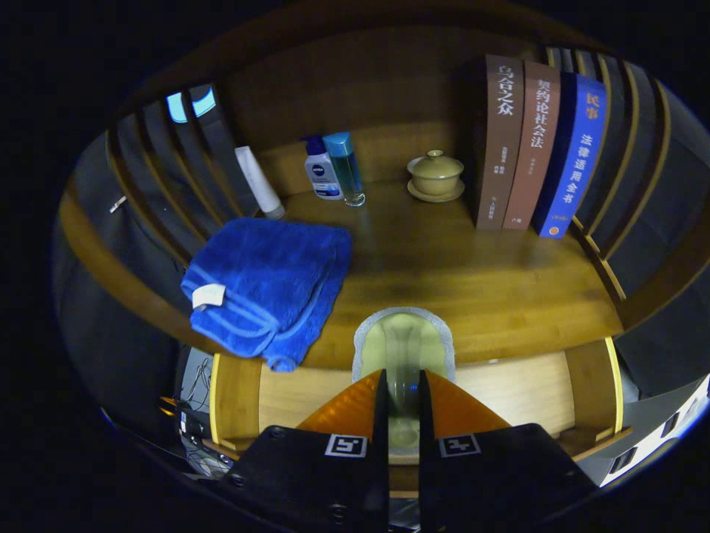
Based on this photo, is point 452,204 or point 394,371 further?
point 452,204

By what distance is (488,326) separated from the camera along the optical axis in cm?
20.0

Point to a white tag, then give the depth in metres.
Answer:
(210, 295), 0.234 metres

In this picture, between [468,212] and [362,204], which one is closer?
[468,212]

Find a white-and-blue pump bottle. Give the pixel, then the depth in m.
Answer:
(321, 170), 0.359 m

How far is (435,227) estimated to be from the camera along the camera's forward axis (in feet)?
1.003

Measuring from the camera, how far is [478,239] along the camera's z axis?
0.899 feet

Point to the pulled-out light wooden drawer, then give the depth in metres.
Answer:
(518, 396), 0.216 metres

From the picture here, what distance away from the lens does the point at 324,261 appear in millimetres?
255

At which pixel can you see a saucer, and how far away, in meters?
(435, 198), 0.327 meters

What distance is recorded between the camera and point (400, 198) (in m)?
0.367

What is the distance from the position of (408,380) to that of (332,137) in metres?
0.332

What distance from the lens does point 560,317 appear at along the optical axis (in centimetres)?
17.7

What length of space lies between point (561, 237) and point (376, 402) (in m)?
0.326

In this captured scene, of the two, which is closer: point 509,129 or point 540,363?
point 509,129

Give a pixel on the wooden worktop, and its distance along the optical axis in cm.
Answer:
[489,289], 22.6 cm

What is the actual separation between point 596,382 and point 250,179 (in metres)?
0.590

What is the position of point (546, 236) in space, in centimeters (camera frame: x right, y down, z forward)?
(24.9, -5.0, 24.6)

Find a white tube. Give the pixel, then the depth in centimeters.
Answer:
[259,181], 35.8 centimeters

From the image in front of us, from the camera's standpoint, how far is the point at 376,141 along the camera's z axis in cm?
34.9

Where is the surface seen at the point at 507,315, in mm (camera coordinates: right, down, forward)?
(149, 56, 200)

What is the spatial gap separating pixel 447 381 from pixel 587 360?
246 millimetres

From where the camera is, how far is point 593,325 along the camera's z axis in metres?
0.155
